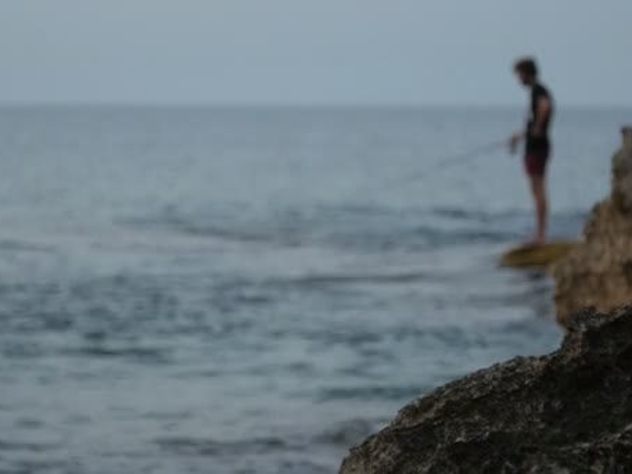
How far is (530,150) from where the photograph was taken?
93.2ft

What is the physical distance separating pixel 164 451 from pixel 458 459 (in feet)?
24.7

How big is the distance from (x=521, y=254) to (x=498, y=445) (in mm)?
22927

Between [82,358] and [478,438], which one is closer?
[478,438]

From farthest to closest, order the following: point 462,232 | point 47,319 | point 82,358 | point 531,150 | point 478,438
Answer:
point 462,232
point 531,150
point 47,319
point 82,358
point 478,438

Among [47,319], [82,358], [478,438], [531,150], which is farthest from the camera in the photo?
[531,150]

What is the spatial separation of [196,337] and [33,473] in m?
7.80

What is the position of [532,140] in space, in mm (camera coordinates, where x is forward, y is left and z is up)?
(28086, -2135, 948)

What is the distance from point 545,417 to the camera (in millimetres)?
6100

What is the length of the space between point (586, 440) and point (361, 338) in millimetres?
14146

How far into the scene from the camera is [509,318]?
21773 millimetres

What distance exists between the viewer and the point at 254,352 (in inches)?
746

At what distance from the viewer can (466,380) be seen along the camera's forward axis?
6.41 metres

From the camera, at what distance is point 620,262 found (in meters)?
16.2

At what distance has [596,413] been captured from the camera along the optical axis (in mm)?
6068

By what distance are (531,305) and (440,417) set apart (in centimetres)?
1669

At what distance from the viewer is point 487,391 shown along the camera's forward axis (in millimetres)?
6271

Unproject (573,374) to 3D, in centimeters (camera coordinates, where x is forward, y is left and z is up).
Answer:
(622, -56, -30)

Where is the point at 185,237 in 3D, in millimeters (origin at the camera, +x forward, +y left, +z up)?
(38619, 1773, -9)

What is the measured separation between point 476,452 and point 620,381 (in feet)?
1.20

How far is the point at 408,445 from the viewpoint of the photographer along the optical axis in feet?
20.5

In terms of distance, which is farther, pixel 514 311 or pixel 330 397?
pixel 514 311

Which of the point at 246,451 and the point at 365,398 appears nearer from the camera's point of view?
the point at 246,451
